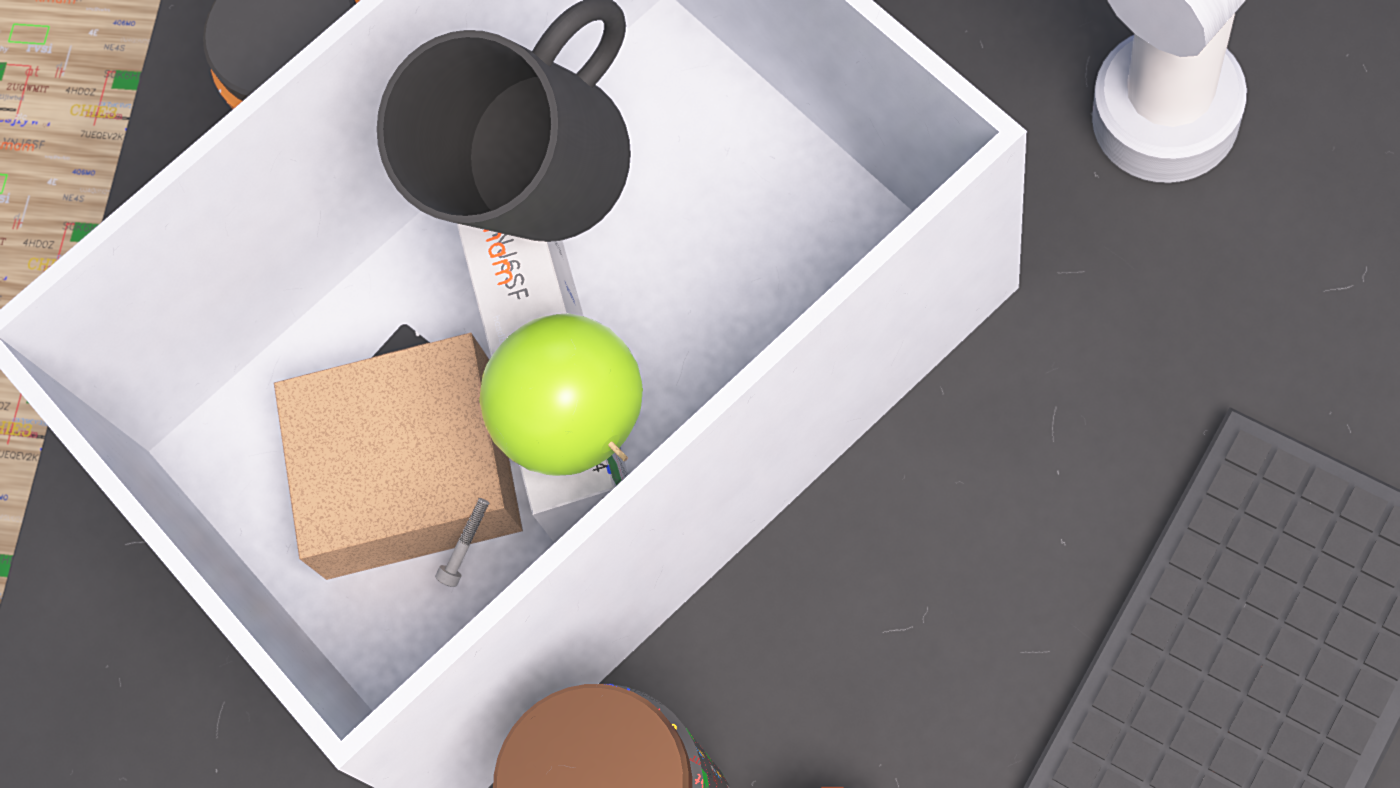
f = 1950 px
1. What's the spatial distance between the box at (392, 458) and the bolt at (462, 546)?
5.7 centimetres
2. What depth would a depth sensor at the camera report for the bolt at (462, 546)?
91.6 centimetres
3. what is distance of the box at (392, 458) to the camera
93.4 centimetres
